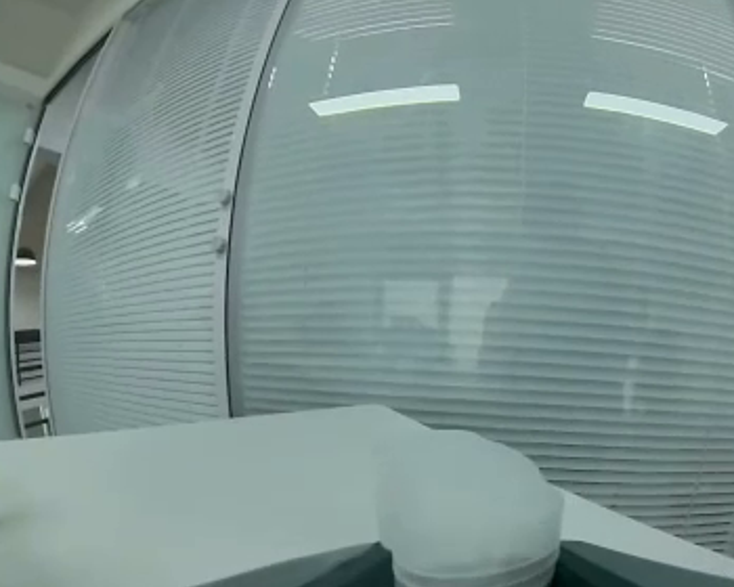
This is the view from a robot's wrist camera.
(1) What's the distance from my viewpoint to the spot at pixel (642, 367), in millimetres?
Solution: Its depth is about 351 millimetres.
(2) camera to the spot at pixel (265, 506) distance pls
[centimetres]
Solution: About 20.2 centimetres.
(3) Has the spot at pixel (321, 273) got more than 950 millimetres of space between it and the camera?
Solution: no
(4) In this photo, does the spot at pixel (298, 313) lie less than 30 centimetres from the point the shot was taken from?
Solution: no
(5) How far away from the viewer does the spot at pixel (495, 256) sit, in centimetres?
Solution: It's 47.0 centimetres away.
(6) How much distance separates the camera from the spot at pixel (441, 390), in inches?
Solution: Roughly 18.8 inches from the viewpoint.
